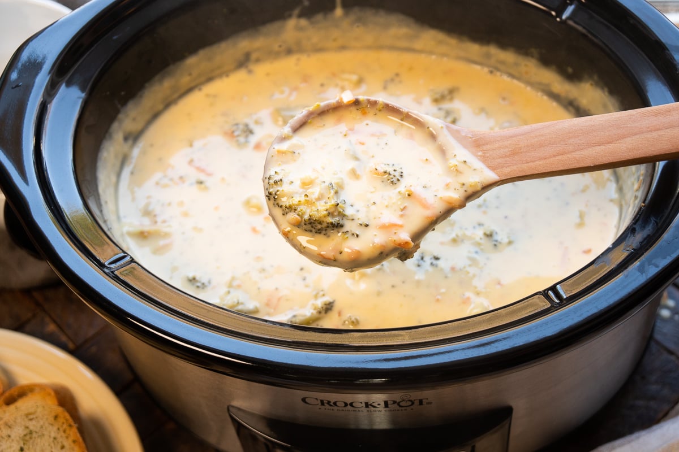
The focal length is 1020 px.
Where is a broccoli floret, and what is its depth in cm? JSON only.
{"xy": [309, 205], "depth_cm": 38.6}
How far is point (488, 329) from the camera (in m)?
0.35
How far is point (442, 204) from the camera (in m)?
0.39
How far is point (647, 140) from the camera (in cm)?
37.1
